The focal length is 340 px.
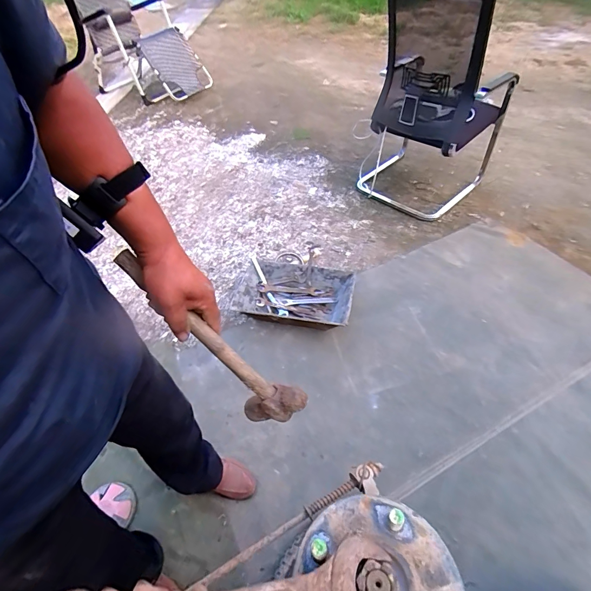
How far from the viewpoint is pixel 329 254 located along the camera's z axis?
1714 millimetres

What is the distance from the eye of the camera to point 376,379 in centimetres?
124.4

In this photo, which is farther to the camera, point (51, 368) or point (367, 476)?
point (367, 476)

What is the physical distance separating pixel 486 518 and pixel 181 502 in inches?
35.29

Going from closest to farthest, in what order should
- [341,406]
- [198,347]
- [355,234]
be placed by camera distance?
[341,406], [198,347], [355,234]

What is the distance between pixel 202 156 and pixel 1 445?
2481mm

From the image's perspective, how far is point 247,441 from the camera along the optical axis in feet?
3.647

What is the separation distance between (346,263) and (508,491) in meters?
1.057

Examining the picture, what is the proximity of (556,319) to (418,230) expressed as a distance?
0.724 meters

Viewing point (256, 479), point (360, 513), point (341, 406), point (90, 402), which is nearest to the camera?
point (360, 513)

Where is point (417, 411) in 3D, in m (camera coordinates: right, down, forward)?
(0.415, 0.393, 1.156)

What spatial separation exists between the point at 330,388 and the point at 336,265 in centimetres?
64.7

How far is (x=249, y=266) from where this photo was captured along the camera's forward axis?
65.33 inches

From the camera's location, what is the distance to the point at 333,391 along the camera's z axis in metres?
1.237

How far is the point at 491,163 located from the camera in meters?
2.051

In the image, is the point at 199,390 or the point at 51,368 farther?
the point at 199,390

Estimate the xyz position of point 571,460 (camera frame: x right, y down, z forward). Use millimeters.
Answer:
(845, 505, 1043)

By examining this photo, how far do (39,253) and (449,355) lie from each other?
132.4 cm

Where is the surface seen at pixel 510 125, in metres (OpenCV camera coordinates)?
(1.429, -1.130, 2.265)

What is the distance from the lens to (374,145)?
2.238 meters

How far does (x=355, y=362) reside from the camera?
4.220 feet

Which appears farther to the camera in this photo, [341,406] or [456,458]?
[341,406]

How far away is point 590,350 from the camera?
4.109 ft
